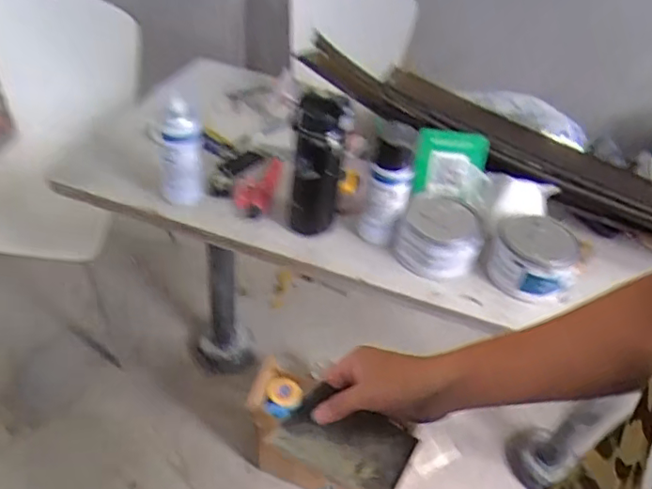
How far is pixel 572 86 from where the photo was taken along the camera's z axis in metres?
1.413

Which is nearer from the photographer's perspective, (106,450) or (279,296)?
(106,450)

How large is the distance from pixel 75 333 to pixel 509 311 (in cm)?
120.3

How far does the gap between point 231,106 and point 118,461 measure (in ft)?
2.840

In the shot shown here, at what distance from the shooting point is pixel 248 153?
111.0cm

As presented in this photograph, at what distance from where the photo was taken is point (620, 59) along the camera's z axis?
1.458 metres

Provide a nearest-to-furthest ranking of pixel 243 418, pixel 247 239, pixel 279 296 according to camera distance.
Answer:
pixel 247 239 < pixel 243 418 < pixel 279 296

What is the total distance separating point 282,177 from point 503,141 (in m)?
0.412

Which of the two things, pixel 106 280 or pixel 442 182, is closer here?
pixel 442 182

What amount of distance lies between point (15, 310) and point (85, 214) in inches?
13.41

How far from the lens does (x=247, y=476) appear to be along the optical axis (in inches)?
51.76

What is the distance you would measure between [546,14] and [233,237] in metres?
0.908

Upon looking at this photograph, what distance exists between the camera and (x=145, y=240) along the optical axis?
163.1cm

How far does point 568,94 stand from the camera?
1.406 metres

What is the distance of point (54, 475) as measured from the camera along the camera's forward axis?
4.154 ft

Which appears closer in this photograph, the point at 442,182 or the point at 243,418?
the point at 442,182

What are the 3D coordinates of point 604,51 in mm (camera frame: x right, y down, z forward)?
(703, -487, 1417)

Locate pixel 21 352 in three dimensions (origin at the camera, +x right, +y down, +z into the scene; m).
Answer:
(-0.833, 0.294, 1.535)

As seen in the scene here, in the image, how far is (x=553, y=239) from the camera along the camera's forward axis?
35.31 inches

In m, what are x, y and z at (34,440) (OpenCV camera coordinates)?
(-0.699, 0.469, 1.345)

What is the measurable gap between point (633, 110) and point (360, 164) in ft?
3.056

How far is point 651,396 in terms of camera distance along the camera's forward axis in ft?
1.133

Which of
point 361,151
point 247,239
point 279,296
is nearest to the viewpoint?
point 247,239
